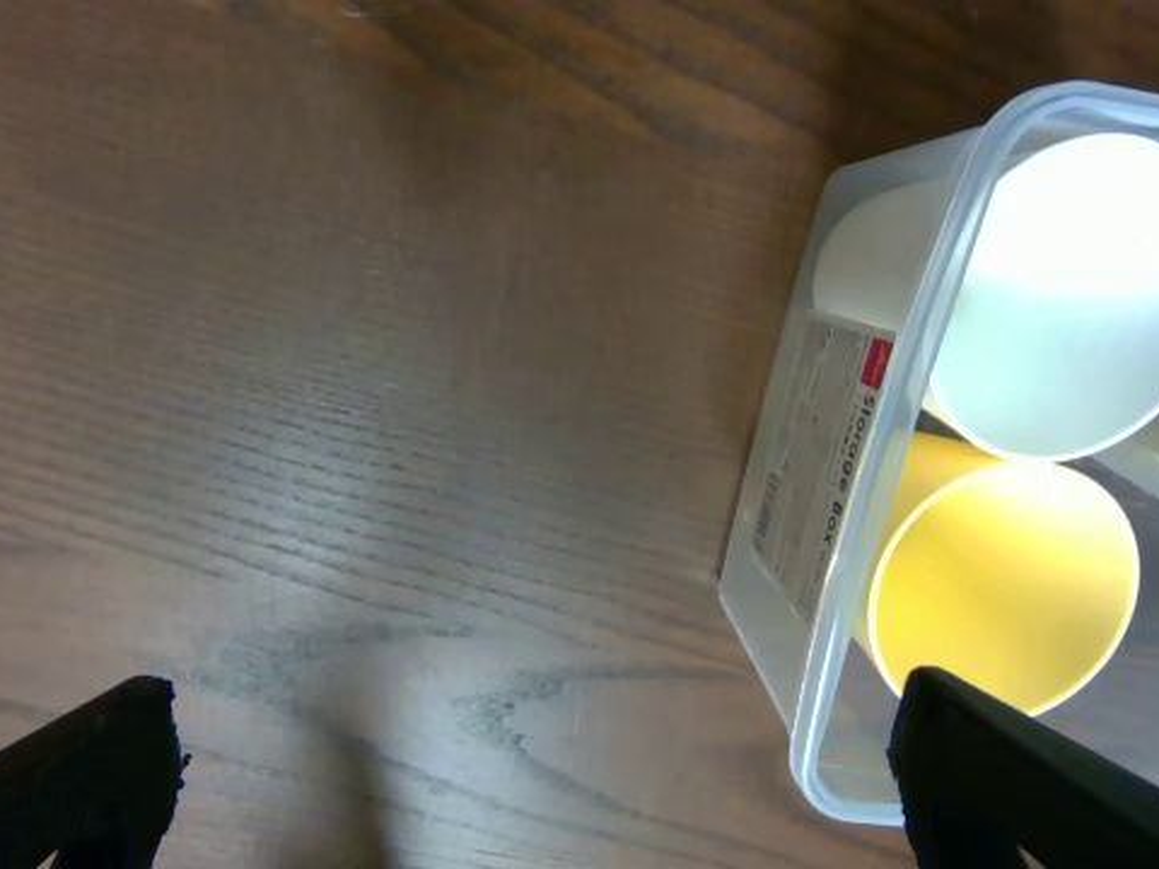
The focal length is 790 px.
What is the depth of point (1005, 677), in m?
0.223
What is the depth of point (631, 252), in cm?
25.9
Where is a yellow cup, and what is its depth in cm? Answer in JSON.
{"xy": [1000, 602], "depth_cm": 23.6}
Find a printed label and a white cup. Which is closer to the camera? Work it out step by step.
Printed label: at (843, 353), depth ≈ 21.6 cm
White cup: at (1080, 334), depth ≈ 19.5 cm
Compare the depths: 19.5 < 21.6
Answer: white cup
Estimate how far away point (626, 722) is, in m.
0.309
